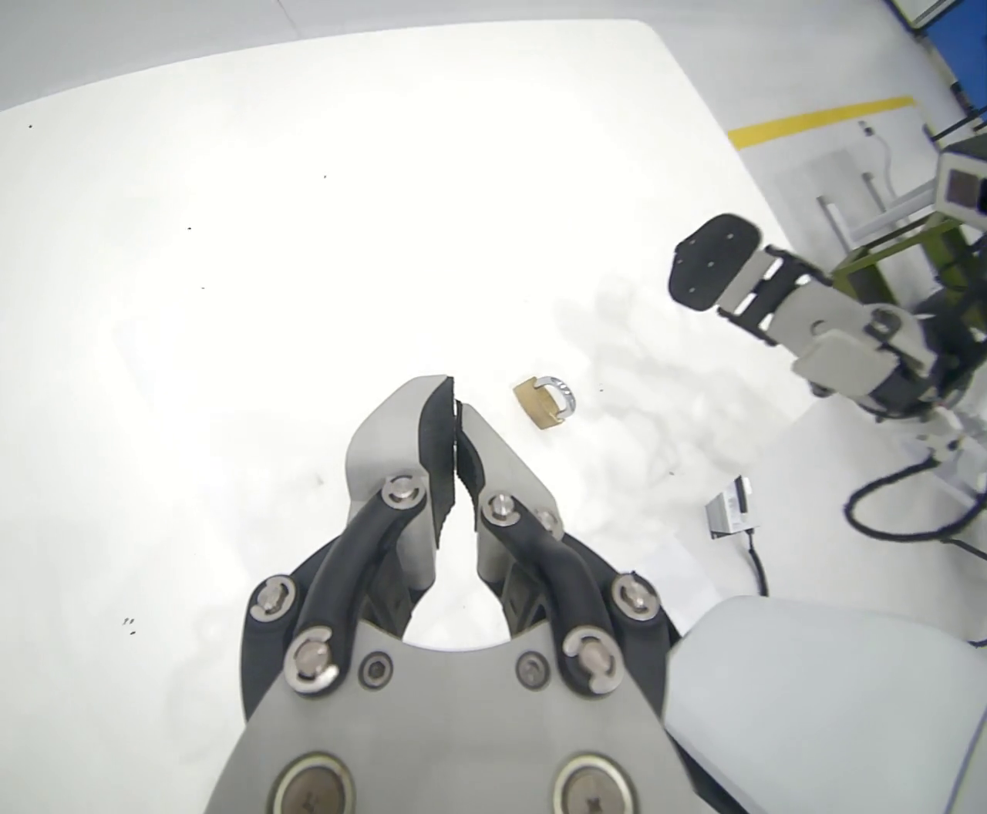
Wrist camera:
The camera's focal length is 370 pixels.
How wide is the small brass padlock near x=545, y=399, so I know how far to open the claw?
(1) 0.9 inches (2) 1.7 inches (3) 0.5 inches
2
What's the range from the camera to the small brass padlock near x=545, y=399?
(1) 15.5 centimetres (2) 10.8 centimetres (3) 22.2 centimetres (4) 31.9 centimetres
4
